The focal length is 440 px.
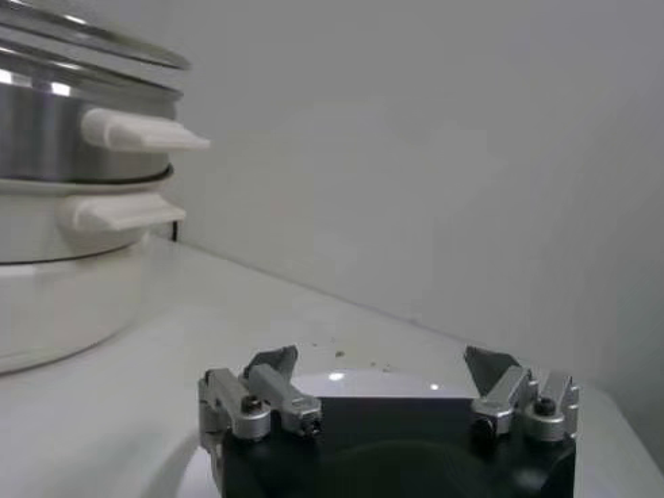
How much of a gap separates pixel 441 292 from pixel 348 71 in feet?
1.031

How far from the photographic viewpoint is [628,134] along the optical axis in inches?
18.94

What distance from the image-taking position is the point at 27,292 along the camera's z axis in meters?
0.310

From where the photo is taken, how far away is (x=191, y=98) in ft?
2.114

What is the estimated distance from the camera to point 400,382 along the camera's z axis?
0.402 metres

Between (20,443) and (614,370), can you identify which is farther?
(614,370)

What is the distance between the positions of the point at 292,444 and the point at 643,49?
1.818 ft

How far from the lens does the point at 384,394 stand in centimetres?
38.5

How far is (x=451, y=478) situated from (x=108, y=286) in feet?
1.060

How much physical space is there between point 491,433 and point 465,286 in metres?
0.444

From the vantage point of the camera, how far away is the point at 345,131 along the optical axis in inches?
23.04

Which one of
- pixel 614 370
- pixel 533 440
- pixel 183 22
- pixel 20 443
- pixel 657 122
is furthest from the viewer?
pixel 183 22

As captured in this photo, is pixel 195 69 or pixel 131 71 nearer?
pixel 131 71

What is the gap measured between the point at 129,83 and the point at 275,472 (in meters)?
0.288

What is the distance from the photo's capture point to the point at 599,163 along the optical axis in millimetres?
495

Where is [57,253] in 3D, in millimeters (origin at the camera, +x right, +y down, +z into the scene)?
(-188, 3, 316)

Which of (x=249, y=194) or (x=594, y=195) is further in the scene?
(x=249, y=194)

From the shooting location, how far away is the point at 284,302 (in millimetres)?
577

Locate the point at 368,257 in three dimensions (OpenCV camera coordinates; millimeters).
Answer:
(51, 12, 606)

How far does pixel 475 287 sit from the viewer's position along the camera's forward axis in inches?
22.39

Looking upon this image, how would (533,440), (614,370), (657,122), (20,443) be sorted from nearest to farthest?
(533,440) < (20,443) < (657,122) < (614,370)

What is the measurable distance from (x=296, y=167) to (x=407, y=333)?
0.270 m

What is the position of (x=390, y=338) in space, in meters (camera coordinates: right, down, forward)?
(0.073, 0.112, 0.546)
